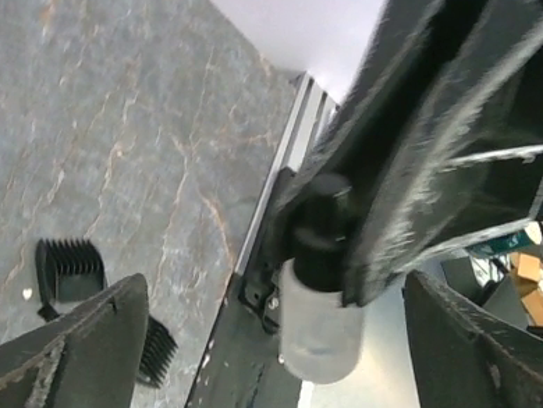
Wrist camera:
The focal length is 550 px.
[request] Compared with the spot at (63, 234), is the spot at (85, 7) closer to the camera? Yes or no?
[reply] no
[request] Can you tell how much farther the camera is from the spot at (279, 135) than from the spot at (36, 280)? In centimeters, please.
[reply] About 29.7 centimetres further away.
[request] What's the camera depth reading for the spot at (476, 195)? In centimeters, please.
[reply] The depth is 15.7 centimetres.
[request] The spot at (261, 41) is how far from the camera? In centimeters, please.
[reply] Looks like 76.6 centimetres.
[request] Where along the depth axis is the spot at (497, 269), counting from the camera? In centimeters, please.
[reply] 96.0 centimetres.
